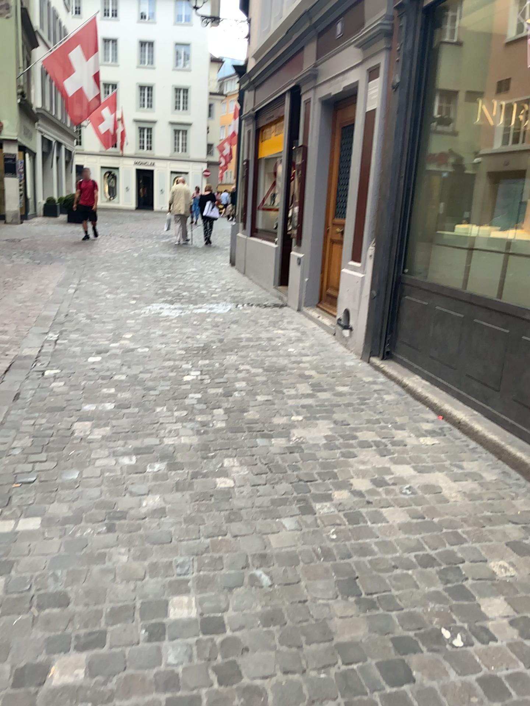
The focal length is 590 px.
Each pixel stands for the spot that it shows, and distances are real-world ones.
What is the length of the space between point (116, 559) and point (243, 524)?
0.54m

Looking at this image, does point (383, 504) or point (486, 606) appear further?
point (383, 504)

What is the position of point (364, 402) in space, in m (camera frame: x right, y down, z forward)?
(0.69, 0.39, 4.02)

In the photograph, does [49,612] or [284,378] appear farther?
[284,378]

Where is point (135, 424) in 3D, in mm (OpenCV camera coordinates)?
(-775, 479, 3541)

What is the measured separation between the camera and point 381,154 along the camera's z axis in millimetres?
4480

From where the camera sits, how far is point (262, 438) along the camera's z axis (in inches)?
134

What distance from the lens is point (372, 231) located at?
4641 mm

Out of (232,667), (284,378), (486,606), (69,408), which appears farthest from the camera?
(284,378)

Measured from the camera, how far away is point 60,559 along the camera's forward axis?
2.20 metres

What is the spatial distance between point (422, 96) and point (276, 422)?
275 cm

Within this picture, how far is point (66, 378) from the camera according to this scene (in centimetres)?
429

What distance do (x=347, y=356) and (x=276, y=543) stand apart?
2809mm

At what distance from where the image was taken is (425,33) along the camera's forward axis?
14.5 feet

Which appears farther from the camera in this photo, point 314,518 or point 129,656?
point 314,518

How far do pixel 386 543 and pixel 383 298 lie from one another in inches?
102

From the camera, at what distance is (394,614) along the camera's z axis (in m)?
1.97

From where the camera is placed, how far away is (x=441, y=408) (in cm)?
379

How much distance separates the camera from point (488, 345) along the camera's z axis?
11.4 ft

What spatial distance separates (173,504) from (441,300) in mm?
2340

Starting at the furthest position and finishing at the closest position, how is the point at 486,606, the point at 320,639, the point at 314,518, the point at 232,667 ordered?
1. the point at 314,518
2. the point at 486,606
3. the point at 320,639
4. the point at 232,667

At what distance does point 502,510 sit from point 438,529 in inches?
14.1

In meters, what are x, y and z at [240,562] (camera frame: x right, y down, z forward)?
(-0.09, 0.82, 2.21)
